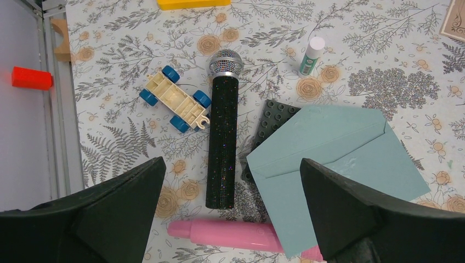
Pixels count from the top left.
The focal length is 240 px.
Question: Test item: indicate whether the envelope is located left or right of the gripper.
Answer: right

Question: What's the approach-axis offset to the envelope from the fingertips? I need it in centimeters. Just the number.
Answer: 12.7

